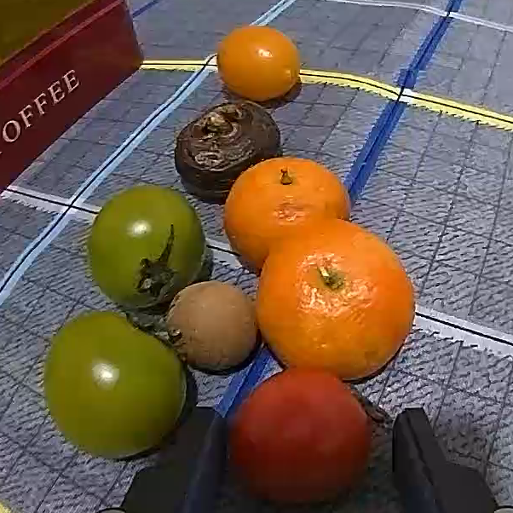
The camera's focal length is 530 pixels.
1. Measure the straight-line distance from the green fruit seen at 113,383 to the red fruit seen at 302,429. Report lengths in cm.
4.4cm or so.
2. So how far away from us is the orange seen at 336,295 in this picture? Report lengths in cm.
It's about 12.0cm away.
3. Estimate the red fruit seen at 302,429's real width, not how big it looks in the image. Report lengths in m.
Approximately 0.030m.
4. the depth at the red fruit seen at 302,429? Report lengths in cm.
Estimated at 10.1cm.
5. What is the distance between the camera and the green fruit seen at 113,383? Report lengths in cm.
Estimated at 11.1cm.
